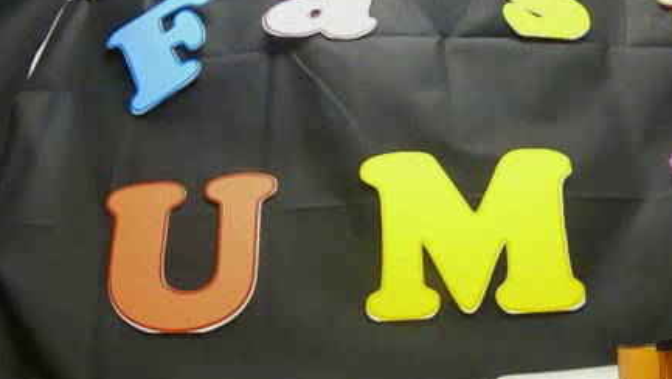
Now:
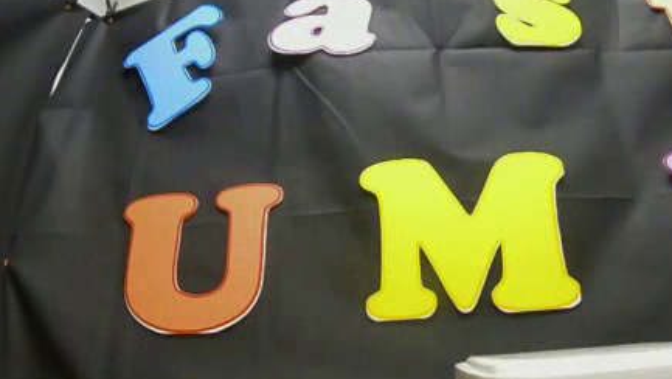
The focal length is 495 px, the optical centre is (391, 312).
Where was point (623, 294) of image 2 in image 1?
[626, 297]
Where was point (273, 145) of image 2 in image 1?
[267, 133]
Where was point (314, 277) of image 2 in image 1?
[310, 273]
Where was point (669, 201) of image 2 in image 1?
out of view
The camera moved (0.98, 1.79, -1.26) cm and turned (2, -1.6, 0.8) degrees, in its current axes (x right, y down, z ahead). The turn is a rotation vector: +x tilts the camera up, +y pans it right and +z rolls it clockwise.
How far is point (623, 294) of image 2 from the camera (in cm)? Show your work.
In image 1: (626, 297)
Lens distortion: too large to triangulate
Depth by eye ≈ 71.1 cm
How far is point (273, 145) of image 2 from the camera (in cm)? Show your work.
In image 1: (267, 133)
Lens distortion: too large to triangulate
Depth by eye ≈ 72.2 cm
